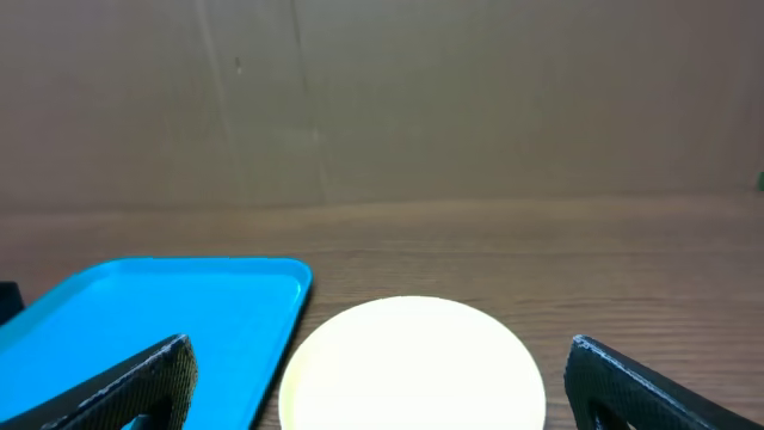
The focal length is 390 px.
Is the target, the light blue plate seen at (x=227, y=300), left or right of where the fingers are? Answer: Pretty sure it's left.
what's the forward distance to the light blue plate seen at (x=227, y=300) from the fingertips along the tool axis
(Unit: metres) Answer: That'd be 0.267 metres.
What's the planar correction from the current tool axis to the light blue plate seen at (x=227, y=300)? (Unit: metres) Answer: Move 0.165 metres left and 0.187 metres down.
